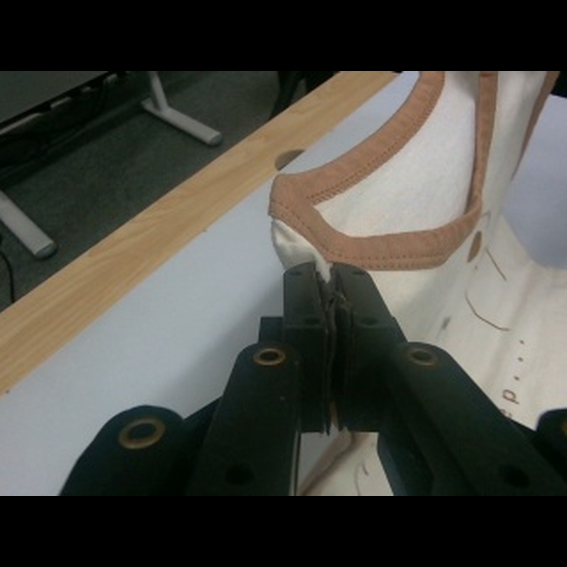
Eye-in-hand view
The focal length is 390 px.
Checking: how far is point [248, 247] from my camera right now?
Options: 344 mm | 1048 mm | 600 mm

344 mm

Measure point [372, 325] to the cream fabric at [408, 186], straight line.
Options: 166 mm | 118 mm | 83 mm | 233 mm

83 mm

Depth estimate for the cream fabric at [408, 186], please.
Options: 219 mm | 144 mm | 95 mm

144 mm

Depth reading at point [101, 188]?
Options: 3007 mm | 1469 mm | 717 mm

1469 mm

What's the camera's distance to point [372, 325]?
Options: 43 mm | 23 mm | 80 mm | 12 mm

80 mm

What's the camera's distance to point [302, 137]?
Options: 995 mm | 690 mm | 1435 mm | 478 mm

478 mm

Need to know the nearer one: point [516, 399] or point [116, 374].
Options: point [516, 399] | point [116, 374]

point [516, 399]

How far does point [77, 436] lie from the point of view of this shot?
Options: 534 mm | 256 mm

256 mm

